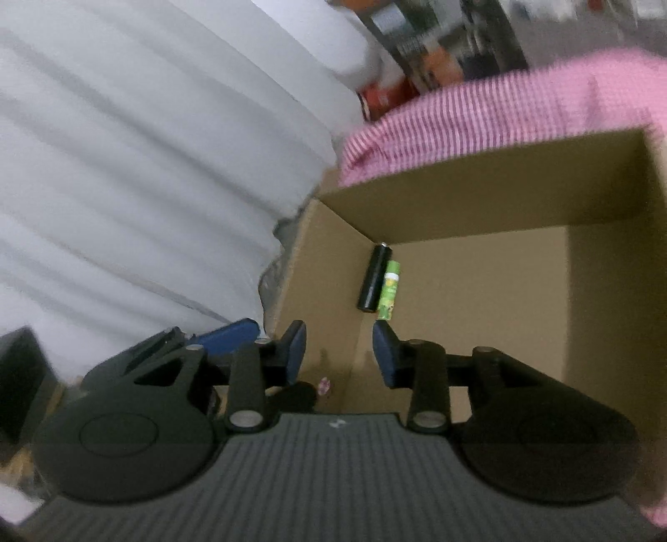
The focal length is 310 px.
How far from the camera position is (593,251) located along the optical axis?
0.22m

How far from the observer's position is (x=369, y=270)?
1.238 feet

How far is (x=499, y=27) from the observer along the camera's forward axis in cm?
71.6

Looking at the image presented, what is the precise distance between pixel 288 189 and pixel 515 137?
3.946 feet

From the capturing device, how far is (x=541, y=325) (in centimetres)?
23.4

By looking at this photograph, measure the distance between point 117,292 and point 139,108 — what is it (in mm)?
696

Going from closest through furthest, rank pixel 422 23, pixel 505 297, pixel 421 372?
pixel 421 372 → pixel 505 297 → pixel 422 23

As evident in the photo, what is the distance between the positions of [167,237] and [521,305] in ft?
3.80

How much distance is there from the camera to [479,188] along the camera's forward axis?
252 millimetres

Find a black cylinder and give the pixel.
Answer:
(374, 277)

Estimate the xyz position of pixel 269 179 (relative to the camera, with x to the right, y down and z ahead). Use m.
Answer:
(-0.307, -0.341, 1.363)

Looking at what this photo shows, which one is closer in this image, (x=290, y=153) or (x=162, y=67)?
(x=162, y=67)

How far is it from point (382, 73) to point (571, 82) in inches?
48.60

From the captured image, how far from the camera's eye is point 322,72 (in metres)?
1.25

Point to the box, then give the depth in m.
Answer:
(479, 287), 0.293 m

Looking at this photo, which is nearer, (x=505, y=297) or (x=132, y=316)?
(x=505, y=297)

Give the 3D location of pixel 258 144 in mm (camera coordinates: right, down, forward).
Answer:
(-348, -485, 1285)

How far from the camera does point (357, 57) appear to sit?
1.38m

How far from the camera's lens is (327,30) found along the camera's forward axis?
4.063 ft
